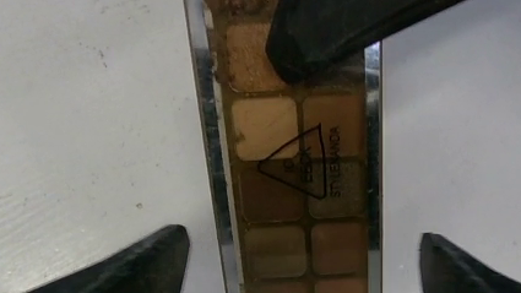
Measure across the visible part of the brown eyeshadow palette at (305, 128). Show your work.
True size ≈ 5.0 cm
Edges: (205, 142), (378, 119)
Apparent size = √((378 - 205)² + (142 - 119)²) = 175 px
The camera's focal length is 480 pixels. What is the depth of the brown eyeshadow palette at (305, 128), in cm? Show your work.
Depth = focal length × true size / apparent size = 480 × 5.0 / 175 = 13.7 cm
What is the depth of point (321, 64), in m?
0.12
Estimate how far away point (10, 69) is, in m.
0.24
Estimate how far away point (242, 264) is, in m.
0.15
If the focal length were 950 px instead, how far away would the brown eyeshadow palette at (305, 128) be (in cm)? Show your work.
Depth = focal length × true size / apparent size = 950 × 5.0 / 175 = 27.1 cm
